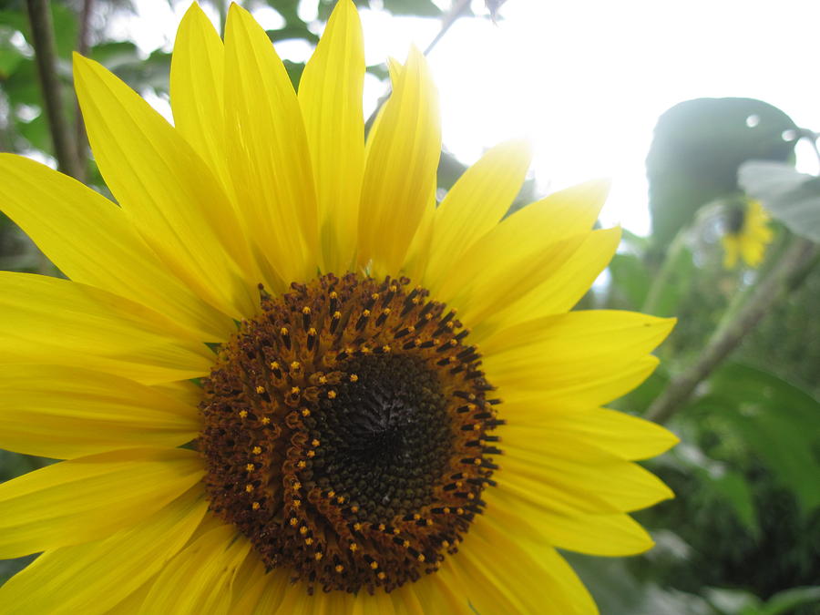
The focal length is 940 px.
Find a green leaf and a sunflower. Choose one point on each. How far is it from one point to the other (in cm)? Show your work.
Green leaf: pixel (708, 155), depth ≈ 71.1 cm
Sunflower: pixel (745, 234), depth ≈ 149.0 cm
Offset in the image plane ≈ 30.8 cm
Depth offset = 149.0 − 71.1 = 77.9 cm
Total distance = √(offset in the image plane² + depth offset²) = √(30.8² + 77.9²) = 83.8 cm
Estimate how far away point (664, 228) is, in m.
0.73
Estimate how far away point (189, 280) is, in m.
0.44
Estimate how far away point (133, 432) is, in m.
0.42
